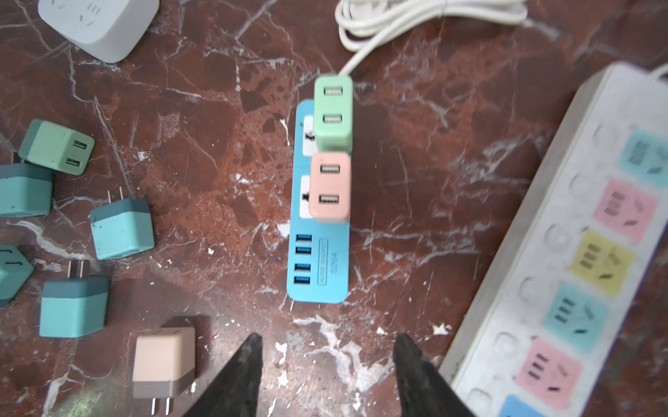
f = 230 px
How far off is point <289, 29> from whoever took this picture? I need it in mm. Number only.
252
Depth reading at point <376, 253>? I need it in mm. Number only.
215
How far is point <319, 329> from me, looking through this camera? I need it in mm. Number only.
211
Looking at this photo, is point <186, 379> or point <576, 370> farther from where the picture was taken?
point <186, 379>
